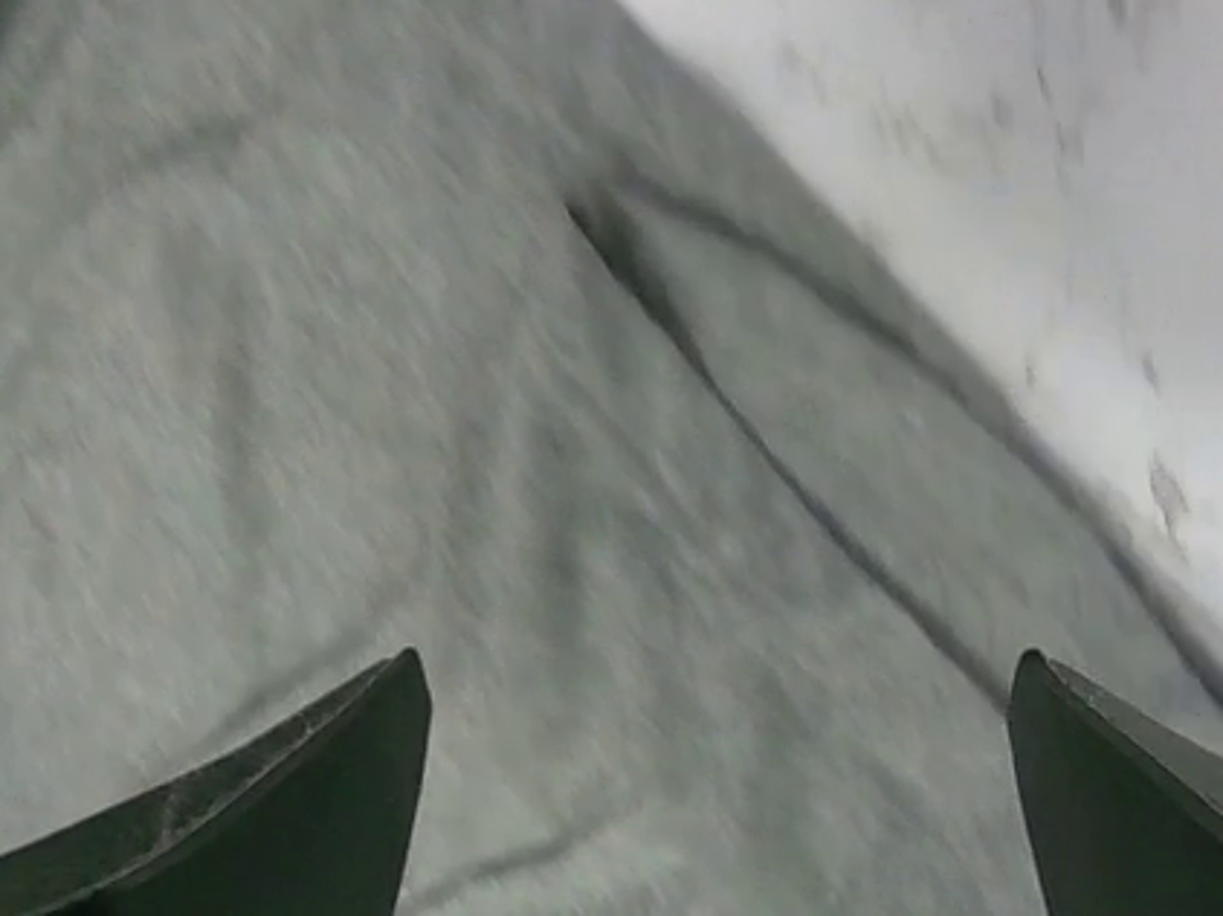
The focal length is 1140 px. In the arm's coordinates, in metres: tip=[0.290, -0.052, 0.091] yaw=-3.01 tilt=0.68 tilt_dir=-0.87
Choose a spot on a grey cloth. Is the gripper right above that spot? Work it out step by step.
Grey cloth: pixel (308, 302)
Where the gripper would land: (888, 520)
Gap right in the picture ~ -0.136 m
Gap up in the picture ~ 0.037 m
Picture right, in the arm's axes = (cos(yaw), sin(yaw)) = (cos(-3.01), sin(-3.01)) = (-0.991, -0.131)
Picture up, in the arm's axes = (-sin(yaw), cos(yaw)) = (0.131, -0.991)
Move = gap right * picture right + gap up * picture up = -0.136 * (-0.991, -0.131) + 0.037 * (0.131, -0.991) = (0.140, -0.019) m
New position = tip + move = (0.290, -0.052) + (0.140, -0.019) = (0.430, -0.071) m
Length of the move = sqrt(0.140**2 + (-0.019)**2) = 0.141 m
Lined up (within 0.02 m)? 0.141 >= 0.02, so no
